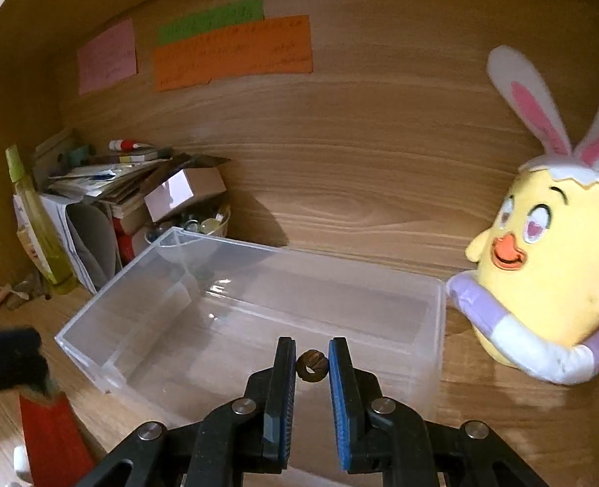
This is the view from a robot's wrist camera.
Input: Could you estimate how far the spot at (315, 306) is from the camera in cm? Reply in plain English.
Output: The picture puts the spot at (315, 306) at a depth of 26.6 cm.
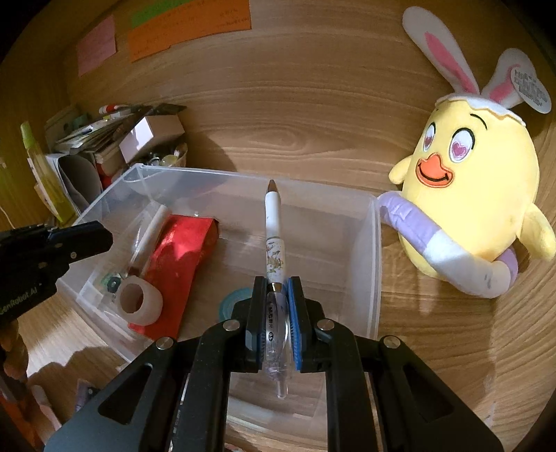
Input: Could you estimate how far the spot at (168, 232) is from the camera in cm? Reply in plain English.
Output: The picture puts the spot at (168, 232) at a depth of 19.6 cm.
